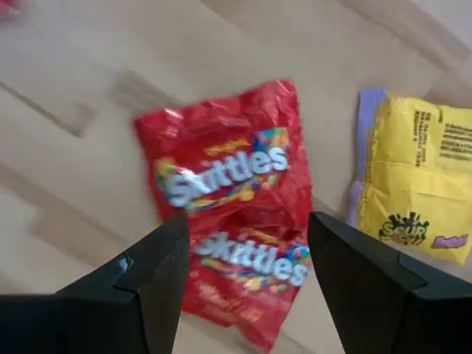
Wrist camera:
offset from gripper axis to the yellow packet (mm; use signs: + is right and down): [+80, -6]
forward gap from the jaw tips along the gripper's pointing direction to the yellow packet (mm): 40
